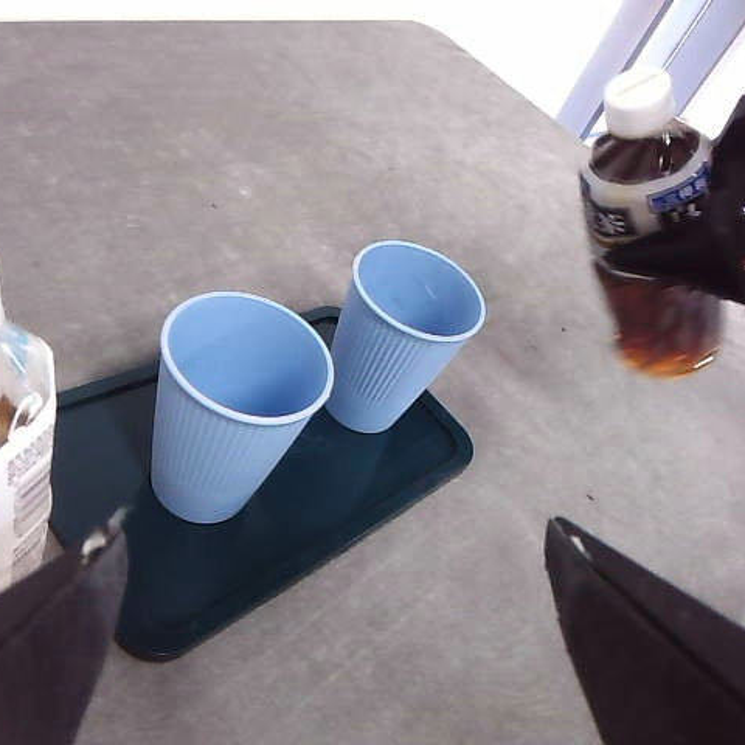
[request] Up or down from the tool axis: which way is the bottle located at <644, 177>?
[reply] up
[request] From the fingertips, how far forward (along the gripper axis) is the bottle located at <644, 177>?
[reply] roughly 29.9 cm
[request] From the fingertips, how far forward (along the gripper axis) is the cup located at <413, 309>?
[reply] roughly 34.3 cm
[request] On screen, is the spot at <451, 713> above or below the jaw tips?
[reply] below
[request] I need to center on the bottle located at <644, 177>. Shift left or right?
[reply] right
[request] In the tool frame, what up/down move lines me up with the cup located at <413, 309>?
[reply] 5.2 cm down
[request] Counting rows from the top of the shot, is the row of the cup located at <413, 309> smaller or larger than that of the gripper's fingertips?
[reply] smaller
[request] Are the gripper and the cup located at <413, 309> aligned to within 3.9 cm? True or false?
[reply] false
